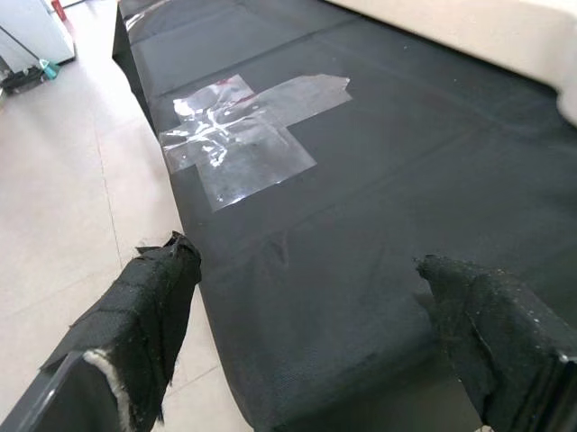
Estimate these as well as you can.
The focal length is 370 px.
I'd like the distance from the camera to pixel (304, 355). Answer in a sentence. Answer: The depth is 16.4 centimeters.
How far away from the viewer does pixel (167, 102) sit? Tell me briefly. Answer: Looks like 39.7 centimeters.
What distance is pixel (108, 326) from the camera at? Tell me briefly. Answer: 6.3 centimeters from the camera.
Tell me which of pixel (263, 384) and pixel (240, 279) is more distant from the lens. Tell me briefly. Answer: Farther: pixel (240, 279)
